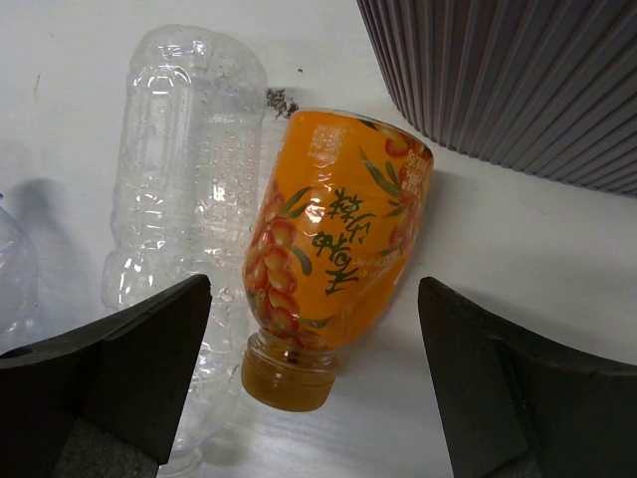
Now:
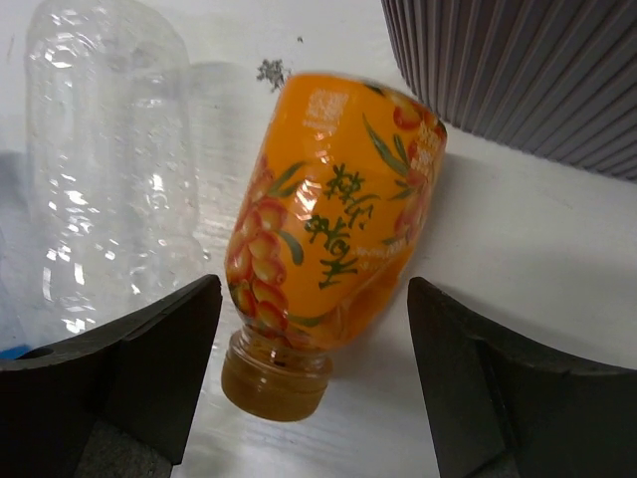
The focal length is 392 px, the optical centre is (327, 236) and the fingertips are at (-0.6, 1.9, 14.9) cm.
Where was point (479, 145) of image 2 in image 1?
[463, 162]
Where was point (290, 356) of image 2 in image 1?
[301, 354]
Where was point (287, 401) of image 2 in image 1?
[299, 394]
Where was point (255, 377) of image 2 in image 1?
[271, 373]
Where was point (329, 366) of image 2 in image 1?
[336, 363]
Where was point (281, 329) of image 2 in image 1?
[293, 330]
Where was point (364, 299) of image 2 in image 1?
[365, 303]
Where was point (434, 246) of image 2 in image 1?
[427, 254]
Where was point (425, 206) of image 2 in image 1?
[416, 220]
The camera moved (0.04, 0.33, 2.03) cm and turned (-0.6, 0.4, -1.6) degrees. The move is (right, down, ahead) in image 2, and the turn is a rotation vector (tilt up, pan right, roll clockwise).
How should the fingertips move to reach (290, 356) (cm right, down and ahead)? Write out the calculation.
Match in image 1: (301, 354)
Lens distortion: small
With the camera's turn undone = (301, 354) rotated by (0.6, -0.4, 1.6) degrees = (295, 349)
Parallax in y = 349 - 356 = -7 px, too small to triangulate
Depth ≈ 13.5 cm
Right of the camera = (x - centre x) × depth / focal length = (290 - 327) × 13.5 / 392 = -1.3 cm
Down from the camera = (y - centre y) × depth / focal length = (356 - 236) × 13.5 / 392 = 4.1 cm
From the fingertips = (right, down, depth) - fingertips = (-1.3, 4.1, 13.5) - (-0.6, 1.9, 14.9) = (-0.7, 2.2, -1.4) cm
Between the fingers? maybe
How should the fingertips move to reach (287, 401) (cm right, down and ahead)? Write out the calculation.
Match in image 1: (299, 394)
Lens distortion: small
With the camera's turn undone = (299, 394) rotated by (0.6, -0.4, 1.6) degrees = (292, 388)
Parallax in y = 388 - 401 = -13 px
Pixels from centre = 388 - 236 = 152 px
Depth = (focal length × move down - pixels from centre × move ahead) / parallax = (392 × 0.33 - 152 × 2.03) / (-13) = (129.36 - 308.56) / (-13) = -179.2 / (-13) = 13.8 cm
Right of the camera = (x - centre x) × depth / focal length = (287 - 327) × 13.8 / 392 = -1.4 cm
Down from the camera = (y - centre y) × depth / focal length = (401 - 236) × 13.8 / 392 = 5.8 cm
From the fingertips = (right, down, depth) - fingertips = (-1.4, 5.8, 13.8) - (-0.6, 1.9, 14.9) = (-0.8, 3.9, -1.1) cm
Between the fingers? maybe
